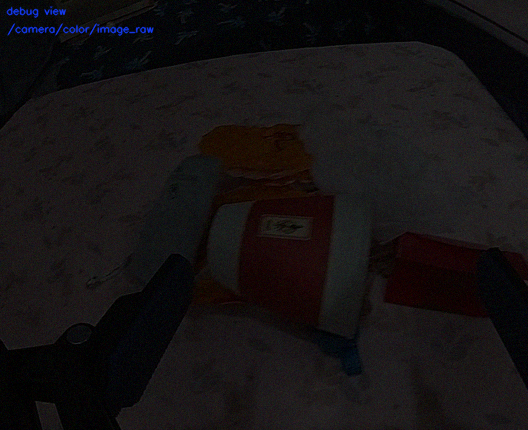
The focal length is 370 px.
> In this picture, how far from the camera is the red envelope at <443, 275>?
That's 205 mm.
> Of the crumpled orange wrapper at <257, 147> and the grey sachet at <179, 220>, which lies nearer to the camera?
It looks like the grey sachet is nearer.
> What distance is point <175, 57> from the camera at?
Roughly 576 mm.
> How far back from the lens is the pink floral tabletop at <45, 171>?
I'd say 383 mm.
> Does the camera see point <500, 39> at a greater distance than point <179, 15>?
No
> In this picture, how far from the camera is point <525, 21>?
The depth is 390 mm.
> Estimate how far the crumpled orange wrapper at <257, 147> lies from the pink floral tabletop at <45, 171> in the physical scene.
That's roughly 271 mm.
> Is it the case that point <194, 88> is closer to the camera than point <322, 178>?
No
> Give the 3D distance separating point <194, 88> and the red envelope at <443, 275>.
~346 mm
